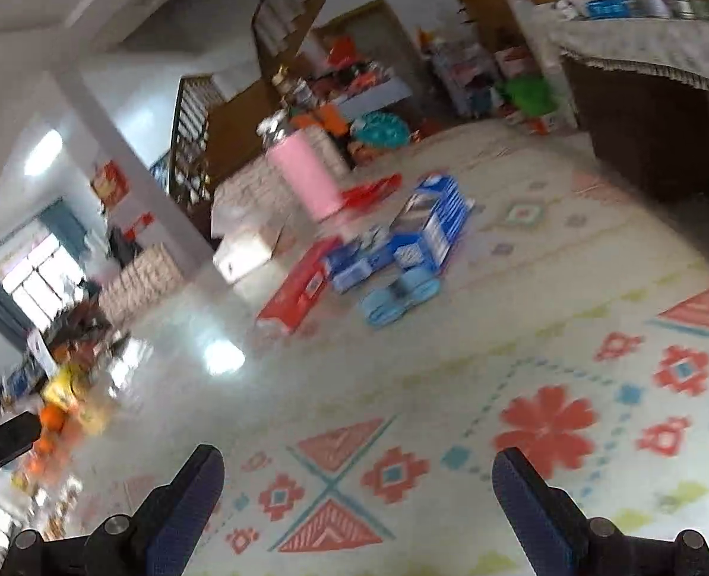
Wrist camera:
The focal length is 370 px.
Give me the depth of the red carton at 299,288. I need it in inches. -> 14.6 inches.
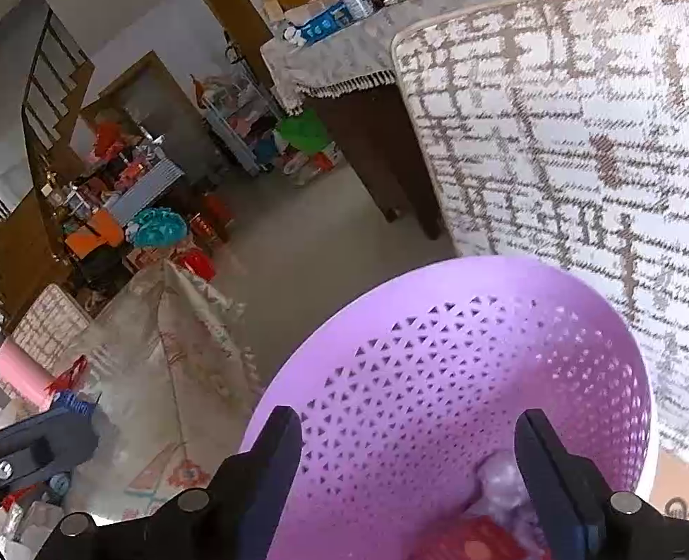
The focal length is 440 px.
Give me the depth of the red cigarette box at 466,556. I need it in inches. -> 10.8 inches.
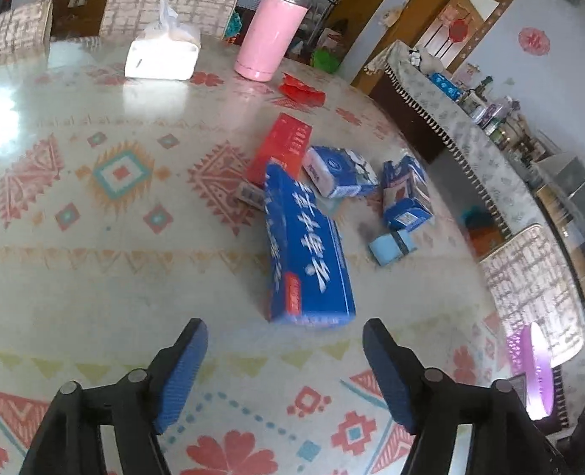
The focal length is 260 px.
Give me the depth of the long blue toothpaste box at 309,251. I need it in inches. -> 6.1 inches.
